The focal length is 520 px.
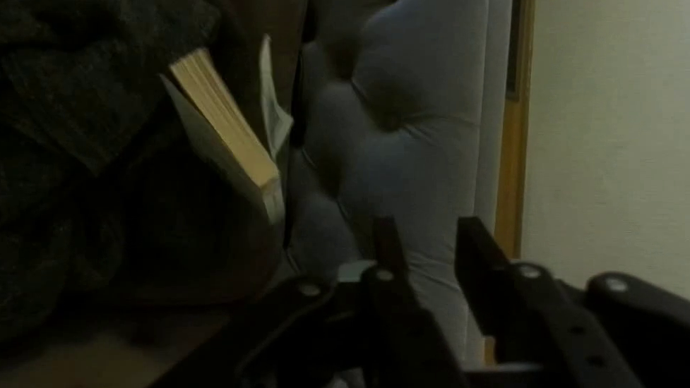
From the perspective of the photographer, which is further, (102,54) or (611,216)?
(611,216)

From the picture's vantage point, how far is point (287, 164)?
2.532ft

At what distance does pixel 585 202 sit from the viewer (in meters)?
1.316

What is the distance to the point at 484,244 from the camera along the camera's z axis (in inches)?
5.84

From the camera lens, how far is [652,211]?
1.183 metres

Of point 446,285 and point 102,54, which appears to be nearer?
point 102,54

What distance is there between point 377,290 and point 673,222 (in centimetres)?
125.0

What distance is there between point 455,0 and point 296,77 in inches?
11.44

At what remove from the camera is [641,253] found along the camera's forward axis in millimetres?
1211

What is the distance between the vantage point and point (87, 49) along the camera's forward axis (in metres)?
0.422

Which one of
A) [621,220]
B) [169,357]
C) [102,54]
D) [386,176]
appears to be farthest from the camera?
[621,220]

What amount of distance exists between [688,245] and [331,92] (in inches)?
35.32

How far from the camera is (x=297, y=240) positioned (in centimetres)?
72.8

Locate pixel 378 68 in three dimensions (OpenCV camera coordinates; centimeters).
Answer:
(4.1, -15.6, 64.4)

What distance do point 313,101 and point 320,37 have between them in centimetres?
9.8

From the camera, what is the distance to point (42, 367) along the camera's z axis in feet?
1.541

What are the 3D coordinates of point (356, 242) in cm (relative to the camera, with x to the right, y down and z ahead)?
(1.4, 5.9, 63.3)
